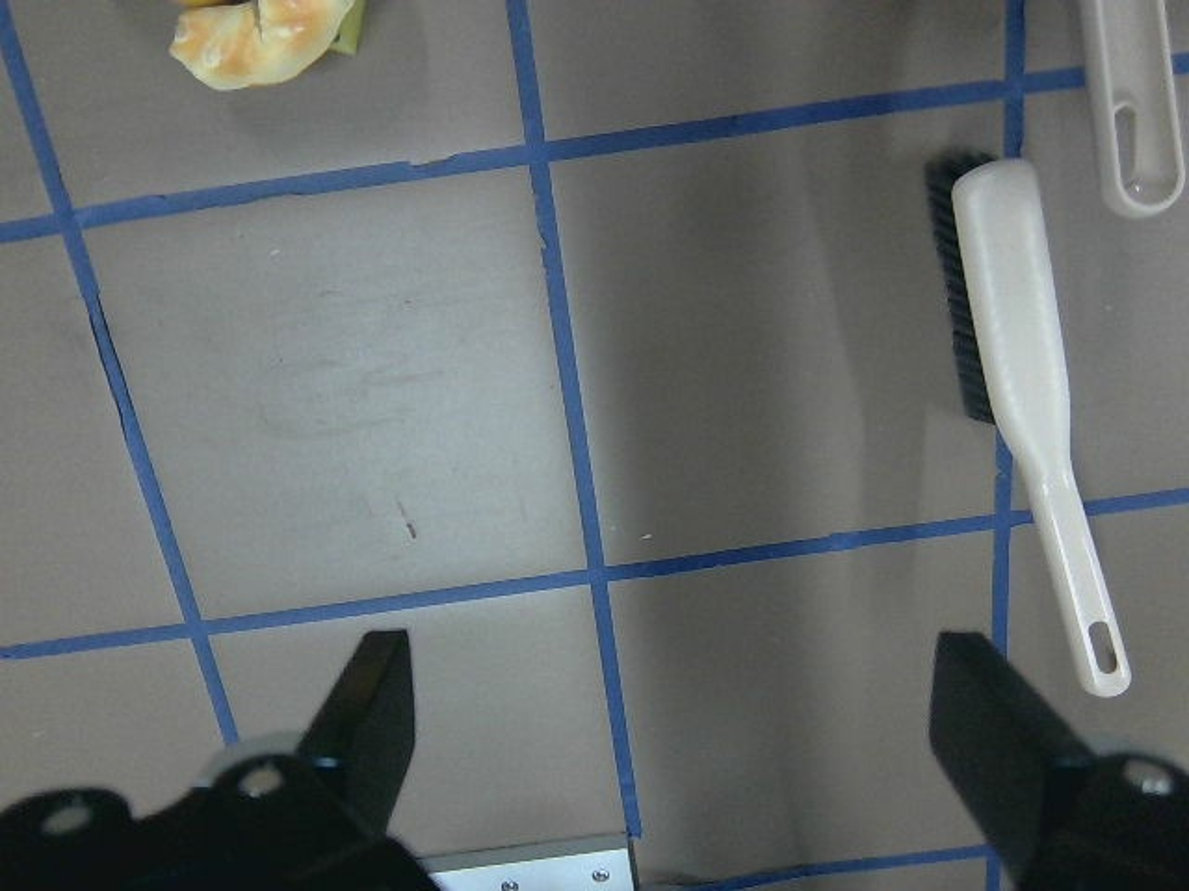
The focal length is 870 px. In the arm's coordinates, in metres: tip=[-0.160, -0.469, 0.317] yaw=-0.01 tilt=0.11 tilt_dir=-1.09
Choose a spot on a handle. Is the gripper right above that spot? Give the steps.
Handle: pixel (1087, 613)
Spot straight below the gripper: (612, 335)
Offset right in the picture ≈ 0.233 m
Offset up in the picture ≈ -0.134 m
Picture right, in the arm's axes = (cos(yaw), sin(yaw)) = (cos(-0.01), sin(-0.01)) = (1.000, -0.010)
Picture up, in the arm's axes = (-sin(yaw), cos(yaw)) = (0.010, 1.000)
Move = offset right * picture right + offset up * picture up = 0.233 * (1.000, -0.010) + (-0.134) * (0.010, 1.000) = (0.232, -0.136) m
Goal = tip + move = (-0.160, -0.469) + (0.232, -0.136) = (0.072, -0.605) m
Length of the move = sqrt(0.232^2 + (-0.136)^2) = 0.269 m
Lined up (within 0.02 m)? 0.269 >= 0.02, so no
